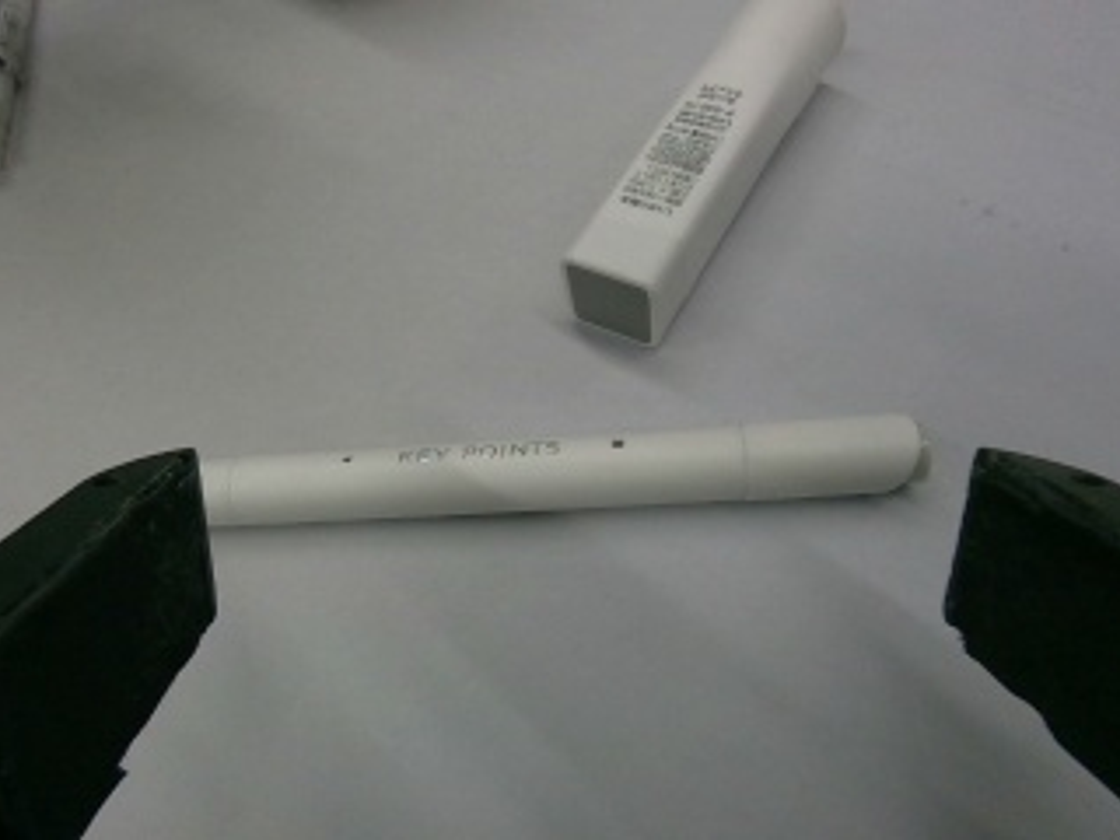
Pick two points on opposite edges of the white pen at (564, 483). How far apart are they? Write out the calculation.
True span ≈ 1.1 cm
Endpoints: (562, 441), (566, 507)
Apparent span = √((566 − 562)² + (507 − 441)²) = 66 px
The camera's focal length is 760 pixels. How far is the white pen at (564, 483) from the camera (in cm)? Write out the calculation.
Depth = focal length × true span / apparent span = 760 × 1.1 / 66 = 12.7 cm
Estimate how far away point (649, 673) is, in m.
0.12
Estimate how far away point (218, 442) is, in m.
0.16
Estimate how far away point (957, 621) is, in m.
0.09
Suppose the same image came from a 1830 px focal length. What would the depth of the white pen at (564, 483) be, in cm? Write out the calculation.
Depth = focal length × true span / apparent span = 1830 × 1.1 / 66 = 30.5 cm
